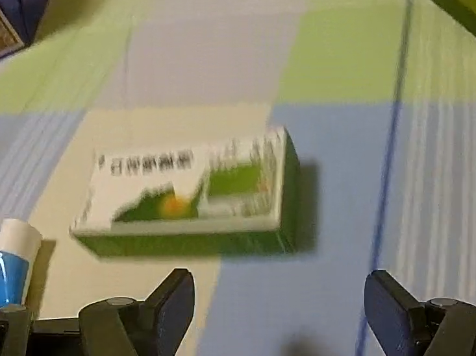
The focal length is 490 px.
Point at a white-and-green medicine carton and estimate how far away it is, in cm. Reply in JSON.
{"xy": [226, 196], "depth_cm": 23.1}
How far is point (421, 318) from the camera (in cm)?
9.8
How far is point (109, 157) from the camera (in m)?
0.266
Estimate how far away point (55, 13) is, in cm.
46.1
